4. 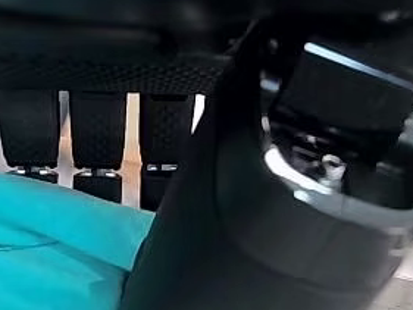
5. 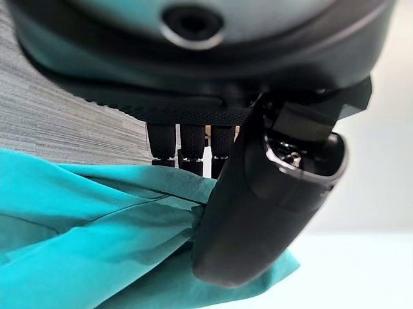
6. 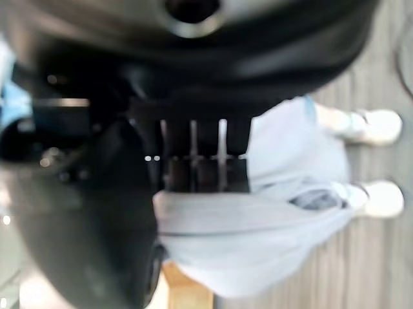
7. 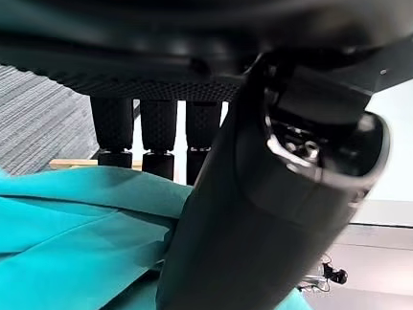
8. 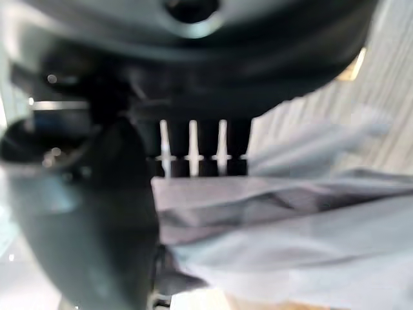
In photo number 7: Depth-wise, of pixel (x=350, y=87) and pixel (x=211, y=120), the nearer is pixel (x=350, y=87).
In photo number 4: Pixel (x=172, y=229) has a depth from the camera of 0.071 m.
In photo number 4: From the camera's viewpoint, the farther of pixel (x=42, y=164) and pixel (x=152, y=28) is pixel (x=42, y=164).
